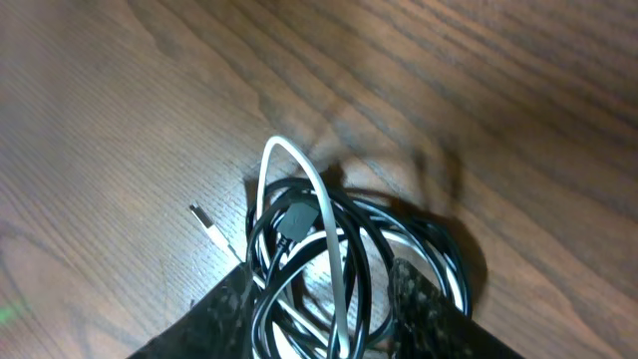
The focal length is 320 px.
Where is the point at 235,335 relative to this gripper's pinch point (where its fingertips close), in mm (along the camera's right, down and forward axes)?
(-19, 4, -16)

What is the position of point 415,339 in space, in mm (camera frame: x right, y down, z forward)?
(24, 38, 77)

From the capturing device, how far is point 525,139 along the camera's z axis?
14.0 centimetres

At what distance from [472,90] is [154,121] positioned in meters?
0.18

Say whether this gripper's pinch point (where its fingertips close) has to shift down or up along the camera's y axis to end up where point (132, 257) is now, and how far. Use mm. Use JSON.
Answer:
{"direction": "down", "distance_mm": 21}

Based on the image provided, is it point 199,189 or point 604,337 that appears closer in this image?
point 604,337

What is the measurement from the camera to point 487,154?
0.477 feet

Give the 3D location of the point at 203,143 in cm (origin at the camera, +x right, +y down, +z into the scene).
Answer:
(-6.8, -2.1, 19.5)

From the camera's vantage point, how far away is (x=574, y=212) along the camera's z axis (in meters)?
0.14

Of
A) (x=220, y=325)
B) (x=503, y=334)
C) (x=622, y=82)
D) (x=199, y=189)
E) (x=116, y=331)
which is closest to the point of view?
(x=220, y=325)

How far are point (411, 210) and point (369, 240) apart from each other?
0.086 feet

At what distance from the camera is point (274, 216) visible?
16.8 cm

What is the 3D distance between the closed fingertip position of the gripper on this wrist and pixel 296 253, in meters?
0.07

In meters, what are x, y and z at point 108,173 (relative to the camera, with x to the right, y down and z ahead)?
(-0.145, -0.004, 0.224)

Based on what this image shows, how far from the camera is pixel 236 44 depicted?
0.591 ft

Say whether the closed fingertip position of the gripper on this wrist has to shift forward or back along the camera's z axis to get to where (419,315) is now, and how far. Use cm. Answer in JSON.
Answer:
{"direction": "back", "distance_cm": 2.2}

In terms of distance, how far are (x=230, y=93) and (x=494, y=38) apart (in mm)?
135

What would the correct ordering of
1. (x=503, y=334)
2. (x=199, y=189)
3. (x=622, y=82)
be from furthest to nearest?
(x=199, y=189) → (x=503, y=334) → (x=622, y=82)

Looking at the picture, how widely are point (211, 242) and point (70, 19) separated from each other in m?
0.18

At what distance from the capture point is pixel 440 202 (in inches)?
6.08

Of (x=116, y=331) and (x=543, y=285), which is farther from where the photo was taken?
(x=116, y=331)

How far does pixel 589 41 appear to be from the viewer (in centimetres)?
12.9

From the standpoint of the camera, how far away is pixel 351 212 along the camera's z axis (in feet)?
0.49

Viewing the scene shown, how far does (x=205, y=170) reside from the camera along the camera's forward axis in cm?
19.7

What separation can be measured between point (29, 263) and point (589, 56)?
393mm

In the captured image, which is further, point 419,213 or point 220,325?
point 419,213
